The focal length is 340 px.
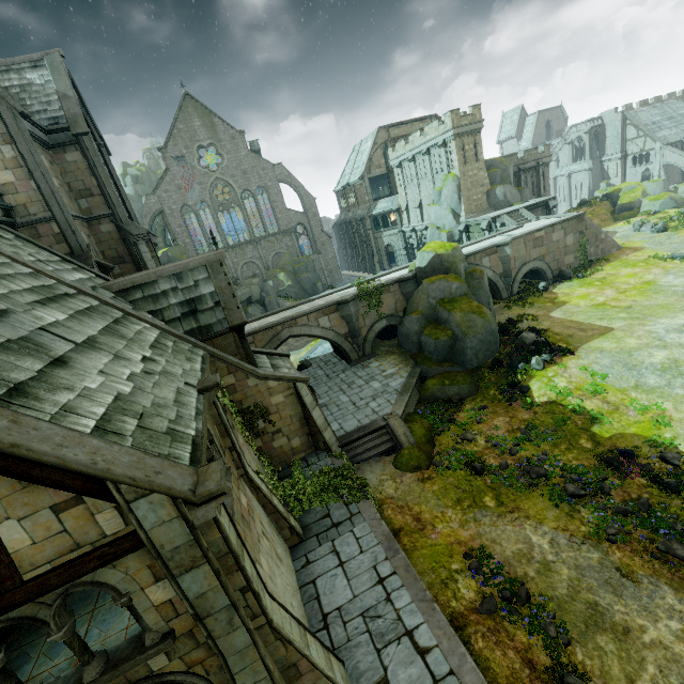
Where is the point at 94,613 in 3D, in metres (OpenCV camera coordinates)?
(-5.21, 5.72, 7.20)

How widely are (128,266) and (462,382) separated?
20380mm

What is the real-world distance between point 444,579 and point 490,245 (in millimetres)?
24437

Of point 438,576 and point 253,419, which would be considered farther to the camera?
point 253,419

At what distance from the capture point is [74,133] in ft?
55.9

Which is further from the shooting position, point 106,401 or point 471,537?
point 471,537

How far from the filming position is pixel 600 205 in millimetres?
45969

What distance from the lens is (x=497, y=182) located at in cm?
3881

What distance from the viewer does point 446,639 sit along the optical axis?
8.53 m

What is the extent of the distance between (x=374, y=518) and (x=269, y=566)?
458 cm

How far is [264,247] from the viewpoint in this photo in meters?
53.2

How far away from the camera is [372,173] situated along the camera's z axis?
2030 inches

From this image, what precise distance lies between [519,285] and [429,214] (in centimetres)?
1521

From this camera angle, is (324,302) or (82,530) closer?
(82,530)

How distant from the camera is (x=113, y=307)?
1248 cm

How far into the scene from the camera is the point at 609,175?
6250 cm

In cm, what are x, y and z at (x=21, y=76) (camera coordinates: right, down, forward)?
(-1610, -1336, 1720)

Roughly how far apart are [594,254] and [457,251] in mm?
17380

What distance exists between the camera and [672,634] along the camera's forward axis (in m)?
8.34

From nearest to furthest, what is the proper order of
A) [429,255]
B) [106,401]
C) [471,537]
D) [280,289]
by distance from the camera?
[106,401]
[471,537]
[429,255]
[280,289]

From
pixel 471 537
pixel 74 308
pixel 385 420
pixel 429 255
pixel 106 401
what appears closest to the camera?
pixel 106 401

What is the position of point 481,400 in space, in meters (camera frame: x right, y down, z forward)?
(7.75, 3.24, 19.00)

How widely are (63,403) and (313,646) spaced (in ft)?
23.9
